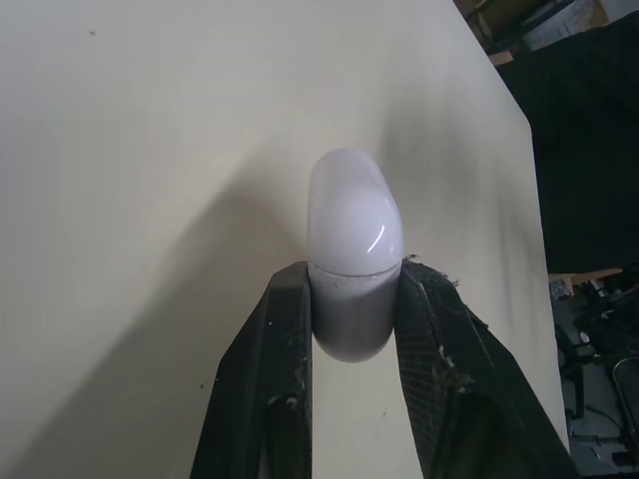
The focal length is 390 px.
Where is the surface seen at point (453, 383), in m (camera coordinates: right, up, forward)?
(0.021, -0.022, 0.060)

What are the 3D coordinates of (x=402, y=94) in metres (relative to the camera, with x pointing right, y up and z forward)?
(0.058, 0.101, 0.273)

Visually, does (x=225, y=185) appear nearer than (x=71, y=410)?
No

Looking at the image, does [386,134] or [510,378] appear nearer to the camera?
[510,378]

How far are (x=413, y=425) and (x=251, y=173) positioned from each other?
0.098 metres

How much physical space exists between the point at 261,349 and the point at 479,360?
35 mm

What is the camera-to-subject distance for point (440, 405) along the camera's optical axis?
62mm

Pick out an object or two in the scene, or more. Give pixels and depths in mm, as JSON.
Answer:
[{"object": "case", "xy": [353, 248], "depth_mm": 76}]

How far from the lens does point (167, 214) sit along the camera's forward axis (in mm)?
111

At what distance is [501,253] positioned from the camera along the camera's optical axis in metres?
0.330

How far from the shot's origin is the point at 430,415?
0.066 m

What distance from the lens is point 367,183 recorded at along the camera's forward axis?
8.1 cm

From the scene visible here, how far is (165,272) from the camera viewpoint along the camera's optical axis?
0.105 meters

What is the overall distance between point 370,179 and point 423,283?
0.024m

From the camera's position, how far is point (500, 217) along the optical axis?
36.2cm

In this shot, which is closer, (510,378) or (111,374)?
(510,378)

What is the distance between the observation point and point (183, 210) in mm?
115
